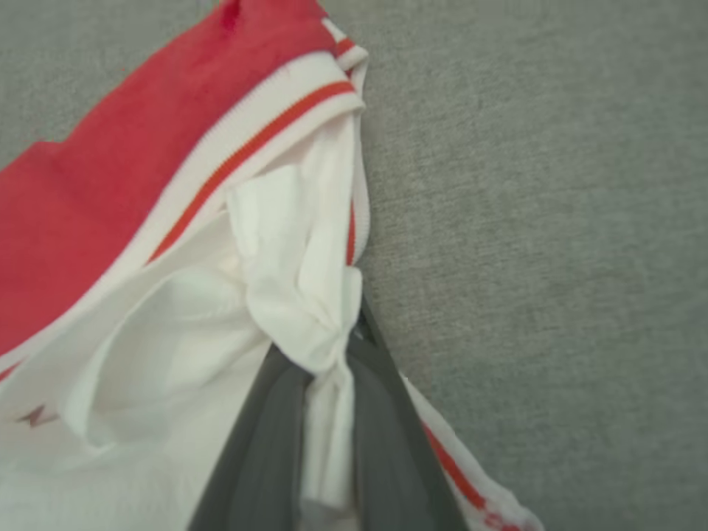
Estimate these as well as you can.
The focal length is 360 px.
How far is the point at <559, 54> from me, looking through this camera (inches)?
4.4 inches
Depth reading at the point at <536, 302> (inches)?
3.8 inches
Say which is more distant from the camera: the point at <363, 119> or the point at <531, 466>.
the point at <363, 119>
What distance is the point at <489, 383> from the camera at (inches)?
3.7 inches
